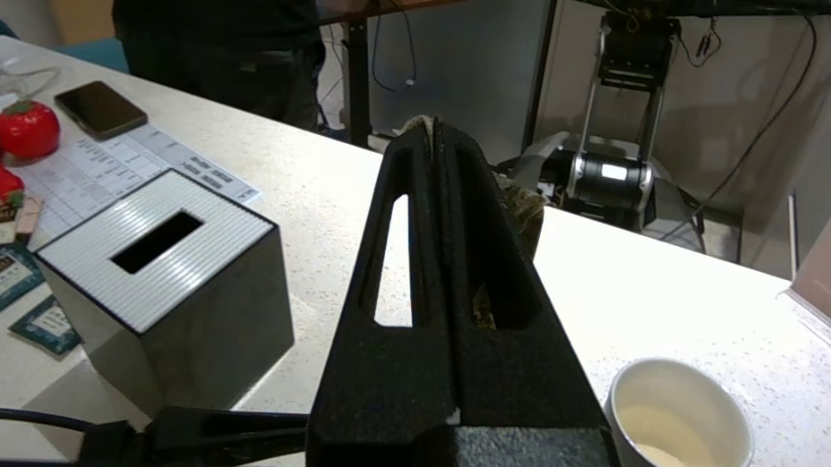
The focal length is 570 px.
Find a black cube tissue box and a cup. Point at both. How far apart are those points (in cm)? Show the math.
Black cube tissue box: pixel (165, 275), depth ~ 42.1 cm
Cup: pixel (682, 434), depth ~ 40.5 cm
Difference across the image ~ 39.1 cm
Depth difference = 42.1 - 40.5 = 1.6 cm
Distance = sqrt(difference across the image**2 + depth difference**2) = sqrt(39.1**2 + 1.6**2) = 39.1 cm
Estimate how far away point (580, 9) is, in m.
1.59
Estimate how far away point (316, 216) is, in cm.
69.1
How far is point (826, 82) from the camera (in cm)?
127.9
